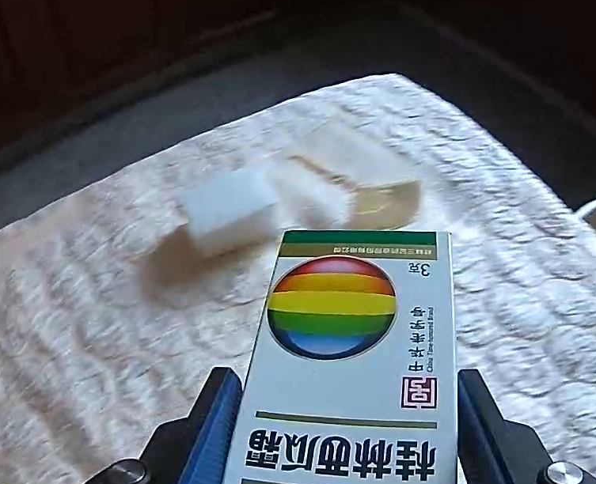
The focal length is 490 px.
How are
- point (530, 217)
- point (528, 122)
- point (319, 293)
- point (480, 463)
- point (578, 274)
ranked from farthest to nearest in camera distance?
point (528, 122) → point (530, 217) → point (578, 274) → point (319, 293) → point (480, 463)

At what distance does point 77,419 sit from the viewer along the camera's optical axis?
9.72 inches

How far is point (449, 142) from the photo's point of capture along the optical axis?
1.209 ft

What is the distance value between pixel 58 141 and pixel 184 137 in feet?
1.22

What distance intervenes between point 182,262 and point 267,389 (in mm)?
219

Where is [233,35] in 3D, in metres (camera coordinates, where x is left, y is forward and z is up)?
(0.202, 1.363, 0.612)

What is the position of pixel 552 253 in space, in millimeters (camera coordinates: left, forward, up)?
(-169, 297, -6)

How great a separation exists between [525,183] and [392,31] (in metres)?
1.38

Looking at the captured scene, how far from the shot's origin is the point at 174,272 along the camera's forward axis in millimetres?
308

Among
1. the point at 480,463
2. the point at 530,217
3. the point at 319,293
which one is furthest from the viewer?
the point at 530,217

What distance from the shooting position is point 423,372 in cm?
10.5

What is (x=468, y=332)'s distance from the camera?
0.27m

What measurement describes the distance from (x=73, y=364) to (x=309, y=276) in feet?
0.68

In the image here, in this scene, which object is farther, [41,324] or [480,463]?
[41,324]

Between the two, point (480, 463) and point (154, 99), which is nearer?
point (480, 463)

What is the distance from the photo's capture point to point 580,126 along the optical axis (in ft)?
3.98

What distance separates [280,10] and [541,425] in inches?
56.27

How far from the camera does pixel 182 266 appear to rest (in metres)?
0.31

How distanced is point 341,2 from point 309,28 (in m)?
0.14

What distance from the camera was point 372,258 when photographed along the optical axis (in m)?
0.13

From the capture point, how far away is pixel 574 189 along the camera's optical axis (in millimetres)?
1070

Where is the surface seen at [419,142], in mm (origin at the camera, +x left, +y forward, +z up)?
(-93, 370, 78)

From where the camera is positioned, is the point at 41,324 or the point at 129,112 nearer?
the point at 41,324
